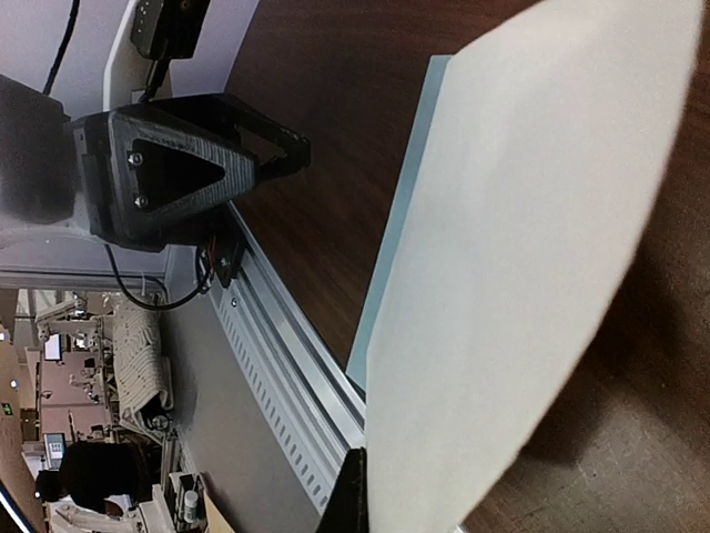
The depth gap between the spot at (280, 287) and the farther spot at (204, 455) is 0.172 metres.
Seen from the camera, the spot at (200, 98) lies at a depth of 0.191 metres.
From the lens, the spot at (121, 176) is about 0.154 metres away.
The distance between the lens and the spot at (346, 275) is 0.264 metres.
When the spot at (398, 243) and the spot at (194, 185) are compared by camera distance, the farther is the spot at (398, 243).
